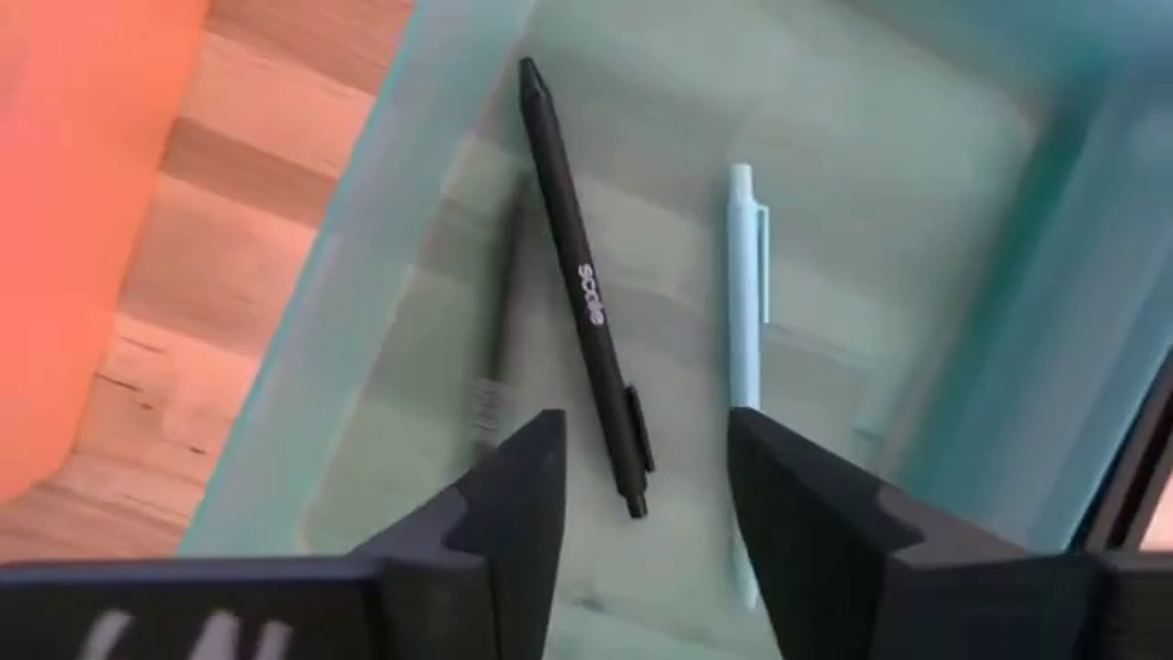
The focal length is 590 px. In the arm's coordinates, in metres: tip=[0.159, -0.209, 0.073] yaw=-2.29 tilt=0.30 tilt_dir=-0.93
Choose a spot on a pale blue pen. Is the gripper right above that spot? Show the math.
Pale blue pen: pixel (745, 314)
Going straight down, the gripper lands at: (614, 374)
Error right in the image ≈ 0.042 m
Error up in the image ≈ 0.018 m
Image right, in the arm's axes = (cos(yaw), sin(yaw)) = (cos(-2.29), sin(-2.29)) = (-0.659, -0.752)
Image up, in the arm's axes = (-sin(yaw), cos(yaw)) = (0.752, -0.659)
Move = error right × image right + error up × image up = 0.042 × (-0.659, -0.752) + 0.018 × (0.752, -0.659) = (-0.014, -0.043) m
Target = tip + move = (0.159, -0.209) + (-0.014, -0.043) = (0.145, -0.252) m
Distance to move = √((-0.014)² + (-0.043)²) = 0.045 m
Lined up (within 0.02 m)? 0.045 ≥ 0.02, so no
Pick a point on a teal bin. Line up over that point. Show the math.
Teal bin: pixel (396, 239)
Going straight down, the gripper lands at: (614, 374)
Error right in the image ≈ -0.067 m
Error up in the image ≈ 0.042 m
Image right, in the arm's axes = (cos(yaw), sin(yaw)) = (cos(-2.29), sin(-2.29)) = (-0.659, -0.752)
Image up, in the arm's axes = (-sin(yaw), cos(yaw)) = (0.752, -0.659)
Move = error right × image right + error up × image up = -0.067 × (-0.659, -0.752) + 0.042 × (0.752, -0.659) = (0.076, 0.023) m
Target = tip + move = (0.159, -0.209) + (0.076, 0.023) = (0.235, -0.186) m
Distance to move = √(0.076² + 0.023²) = 0.079 m
Already lined up (within 0.02 m)? 0.079 ≥ 0.02, so no
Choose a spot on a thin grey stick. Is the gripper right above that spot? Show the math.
Thin grey stick: pixel (495, 358)
Going straight down, the gripper lands at: (614, 374)
Error right in the image ≈ -0.037 m
Error up in the image ≈ 0.005 m
Image right, in the arm's axes = (cos(yaw), sin(yaw)) = (cos(-2.29), sin(-2.29)) = (-0.659, -0.752)
Image up, in the arm's axes = (-sin(yaw), cos(yaw)) = (0.752, -0.659)
Move = error right × image right + error up × image up = -0.037 × (-0.659, -0.752) + 0.005 × (0.752, -0.659) = (0.028, 0.025) m
Target = tip + move = (0.159, -0.209) + (0.028, 0.025) = (0.187, -0.184) m
Distance to move = √(0.028² + 0.025²) = 0.038 m
Lined up (within 0.02 m)? 0.038 ≥ 0.02, so no
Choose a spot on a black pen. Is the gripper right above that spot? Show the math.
Black pen: pixel (587, 292)
Going straight down, the gripper lands at: (614, 374)
Error right in the image ≈ -0.009 m
Error up in the image ≈ 0.025 m
Image right, in the arm's axes = (cos(yaw), sin(yaw)) = (cos(-2.29), sin(-2.29)) = (-0.659, -0.752)
Image up, in the arm's axes = (-sin(yaw), cos(yaw)) = (0.752, -0.659)
Move = error right × image right + error up × image up = -0.009 × (-0.659, -0.752) + 0.025 × (0.752, -0.659) = (0.025, -0.010) m
Target = tip + move = (0.159, -0.209) + (0.025, -0.010) = (0.184, -0.219) m
Distance to move = √(0.025² + (-0.010)²) = 0.027 m
Lined up (within 0.02 m)? 0.027 ≥ 0.02, so no
